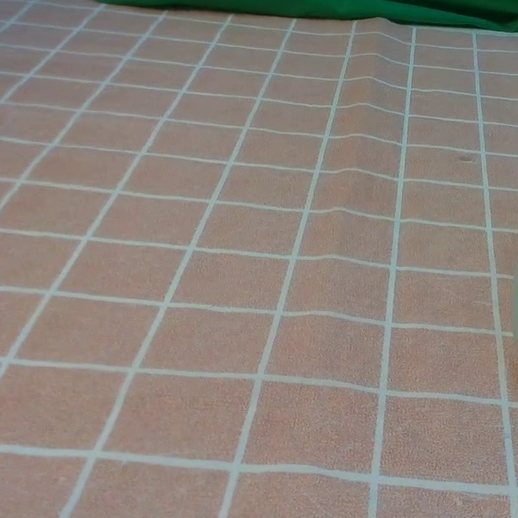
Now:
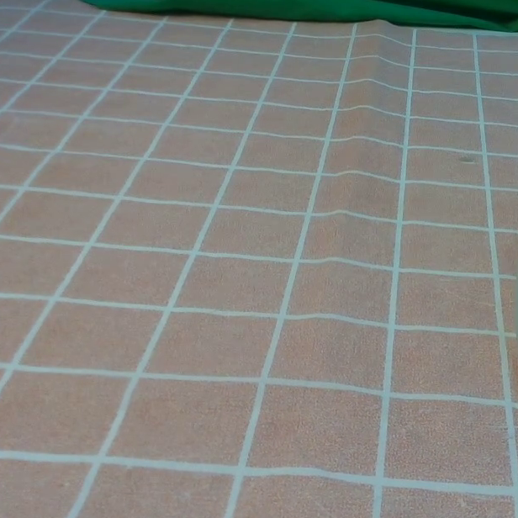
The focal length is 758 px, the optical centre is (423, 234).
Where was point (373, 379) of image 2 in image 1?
[370, 377]
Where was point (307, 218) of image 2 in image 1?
[305, 215]
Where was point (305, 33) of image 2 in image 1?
[305, 29]
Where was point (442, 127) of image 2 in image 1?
[441, 126]
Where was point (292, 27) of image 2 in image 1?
[291, 23]
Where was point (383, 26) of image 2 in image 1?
[382, 24]
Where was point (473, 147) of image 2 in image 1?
[472, 146]
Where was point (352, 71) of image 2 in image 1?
[352, 68]
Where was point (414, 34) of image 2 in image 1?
[414, 32]
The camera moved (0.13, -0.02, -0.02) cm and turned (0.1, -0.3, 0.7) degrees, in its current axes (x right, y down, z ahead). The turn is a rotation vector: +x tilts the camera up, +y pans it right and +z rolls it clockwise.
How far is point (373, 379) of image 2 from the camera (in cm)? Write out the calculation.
Match in image 1: (370, 377)
Lens distortion: small
With the camera's turn undone = (370, 377) rotated by (-0.1, 0.3, -0.7) degrees = (376, 379)
Disparity in x = 376 - 373 = 3 px, too small to triangulate
Depth by eye ~ 30.7 cm
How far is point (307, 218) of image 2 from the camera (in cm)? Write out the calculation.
Match in image 1: (305, 215)
Lens distortion: small
With the camera's turn undone = (305, 215) rotated by (-0.1, 0.3, -0.7) degrees = (309, 218)
Disparity in x = 309 - 307 = 2 px, too small to triangulate
Depth by eye ~ 39.5 cm
